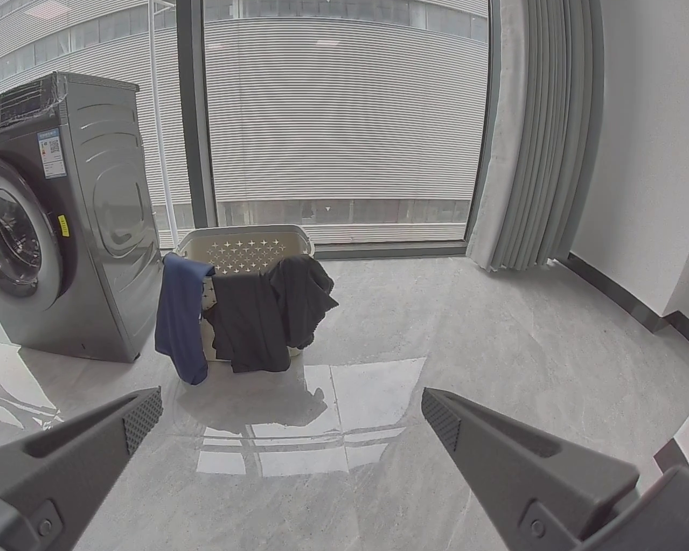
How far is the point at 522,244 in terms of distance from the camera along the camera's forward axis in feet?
4.500

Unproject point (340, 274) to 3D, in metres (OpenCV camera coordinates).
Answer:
(-0.019, -0.004, 1.324)

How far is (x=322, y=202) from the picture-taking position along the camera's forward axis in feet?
4.522

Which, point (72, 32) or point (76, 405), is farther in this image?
point (72, 32)

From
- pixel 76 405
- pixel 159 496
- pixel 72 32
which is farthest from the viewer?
pixel 72 32

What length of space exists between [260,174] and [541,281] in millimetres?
1563

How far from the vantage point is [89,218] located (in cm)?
48.0

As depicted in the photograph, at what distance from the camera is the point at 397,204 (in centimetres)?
147.9

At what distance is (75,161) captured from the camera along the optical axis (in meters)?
0.405

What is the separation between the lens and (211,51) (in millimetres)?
895

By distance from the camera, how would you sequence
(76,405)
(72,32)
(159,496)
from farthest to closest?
(72,32) → (76,405) → (159,496)

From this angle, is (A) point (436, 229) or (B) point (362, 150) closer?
(B) point (362, 150)

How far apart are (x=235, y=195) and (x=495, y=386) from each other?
1306 millimetres

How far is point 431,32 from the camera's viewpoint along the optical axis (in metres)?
1.063

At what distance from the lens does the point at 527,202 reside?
1.270 metres

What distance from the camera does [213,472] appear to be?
1.664 feet

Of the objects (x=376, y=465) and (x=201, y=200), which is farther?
(x=201, y=200)

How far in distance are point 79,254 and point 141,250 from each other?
0.265 metres

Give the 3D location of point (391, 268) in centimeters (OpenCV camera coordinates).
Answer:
(23.4, -3.3, 141.8)

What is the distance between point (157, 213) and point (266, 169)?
60.6cm

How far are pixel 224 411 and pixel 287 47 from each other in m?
1.393

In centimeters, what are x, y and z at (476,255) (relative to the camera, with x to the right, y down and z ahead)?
(69.9, -9.5, 145.4)

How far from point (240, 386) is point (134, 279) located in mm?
465
